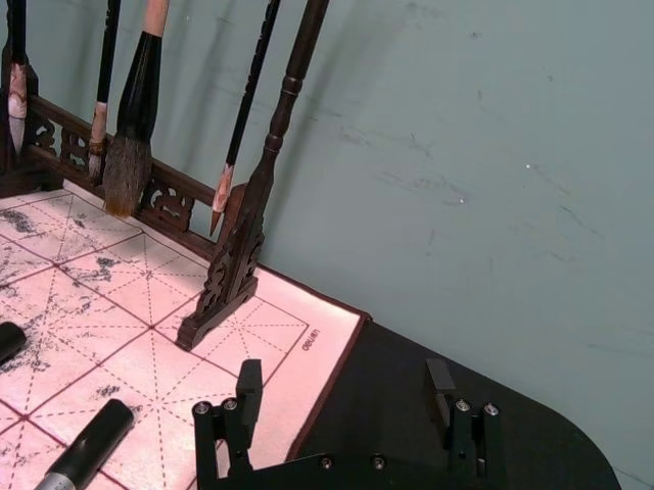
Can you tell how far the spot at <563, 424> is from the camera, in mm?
approx. 375 millimetres

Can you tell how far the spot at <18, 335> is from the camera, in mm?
approx. 253 millimetres

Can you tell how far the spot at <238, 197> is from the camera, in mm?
approx. 302 millimetres

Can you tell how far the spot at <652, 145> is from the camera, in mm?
approx. 325 millimetres

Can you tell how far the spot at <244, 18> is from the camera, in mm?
approx. 381 millimetres

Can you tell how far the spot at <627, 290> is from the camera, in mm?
approx. 364 millimetres

